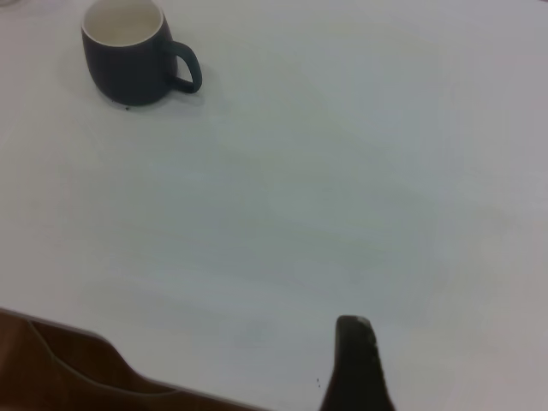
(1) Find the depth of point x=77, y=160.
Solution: 0.538 m.
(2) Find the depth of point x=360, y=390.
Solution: 0.093 m.
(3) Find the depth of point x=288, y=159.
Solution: 0.550 m.
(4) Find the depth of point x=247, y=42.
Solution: 0.628 m.
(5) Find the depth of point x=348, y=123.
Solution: 0.576 m.
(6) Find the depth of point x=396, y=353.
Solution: 0.457 m.
